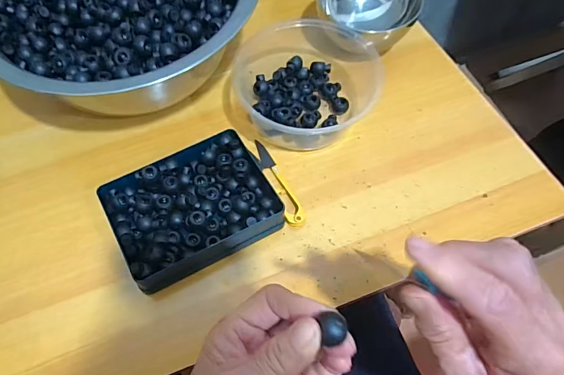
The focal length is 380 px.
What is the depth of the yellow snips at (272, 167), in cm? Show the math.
Edge pixels: (255, 139), (297, 227)
True size ≈ 9.6 cm
Apparent size = √((297 − 255)² + (227 − 139)²) = 98 px
Depth = focal length × true size ÷ apparent size = 380 × 9.6 ÷ 98 = 37.2 cm
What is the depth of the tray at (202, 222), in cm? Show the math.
Edge pixels: (118, 244), (263, 172)
True size ≈ 15.1 cm
Apparent size = √((263 − 118)² + (244 − 172)²) = 162 px
Depth = focal length × true size ÷ apparent size = 380 × 15.1 ÷ 162 = 35.4 cm
